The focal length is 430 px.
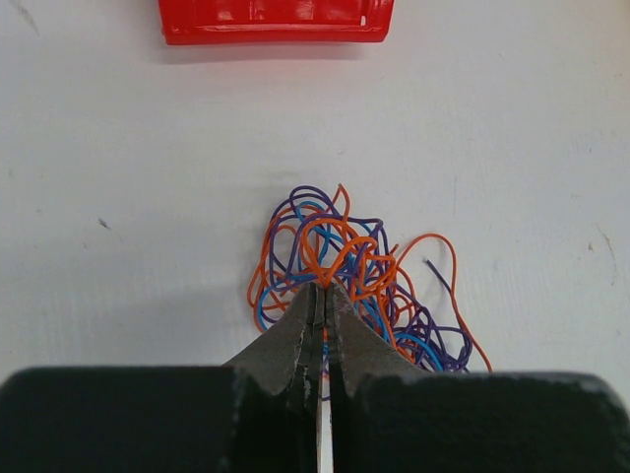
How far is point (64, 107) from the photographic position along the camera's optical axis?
0.756ft

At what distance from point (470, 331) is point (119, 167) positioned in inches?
8.77

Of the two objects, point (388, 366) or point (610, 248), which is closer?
point (388, 366)

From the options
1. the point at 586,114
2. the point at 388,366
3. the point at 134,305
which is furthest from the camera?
the point at 586,114

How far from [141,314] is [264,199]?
89mm

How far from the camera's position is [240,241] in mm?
241

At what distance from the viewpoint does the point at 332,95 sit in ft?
0.87

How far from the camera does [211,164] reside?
243 millimetres

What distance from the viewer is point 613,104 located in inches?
12.42

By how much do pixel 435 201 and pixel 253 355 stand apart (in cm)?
21.0

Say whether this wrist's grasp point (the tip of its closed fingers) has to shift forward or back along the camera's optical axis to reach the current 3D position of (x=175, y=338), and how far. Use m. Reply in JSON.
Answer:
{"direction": "forward", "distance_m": 0.078}

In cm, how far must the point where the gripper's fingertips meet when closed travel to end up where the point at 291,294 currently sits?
9.4

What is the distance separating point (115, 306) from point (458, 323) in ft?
0.64

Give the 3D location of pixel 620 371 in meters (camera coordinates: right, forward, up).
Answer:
(0.206, 0.282, -0.091)

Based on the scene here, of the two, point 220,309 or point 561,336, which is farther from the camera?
point 561,336

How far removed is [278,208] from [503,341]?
0.535 ft

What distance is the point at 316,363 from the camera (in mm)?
89

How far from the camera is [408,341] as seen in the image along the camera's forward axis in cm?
25.1

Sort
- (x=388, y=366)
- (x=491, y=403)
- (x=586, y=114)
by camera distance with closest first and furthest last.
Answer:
(x=491, y=403) < (x=388, y=366) < (x=586, y=114)

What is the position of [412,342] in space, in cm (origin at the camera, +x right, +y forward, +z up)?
(5.7, 25.2, -6.2)

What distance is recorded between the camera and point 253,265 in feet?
0.79

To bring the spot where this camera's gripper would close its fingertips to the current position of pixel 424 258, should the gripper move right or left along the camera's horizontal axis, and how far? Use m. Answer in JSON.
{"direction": "right", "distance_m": 0.065}

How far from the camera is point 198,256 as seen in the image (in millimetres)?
235

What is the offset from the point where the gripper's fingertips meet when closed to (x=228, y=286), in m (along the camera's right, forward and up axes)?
(-0.050, 0.087, -0.008)

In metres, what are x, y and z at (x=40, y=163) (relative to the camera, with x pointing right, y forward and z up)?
(-0.140, 0.224, 0.038)

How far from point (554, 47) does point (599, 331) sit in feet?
0.68

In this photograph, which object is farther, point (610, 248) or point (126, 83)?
point (610, 248)
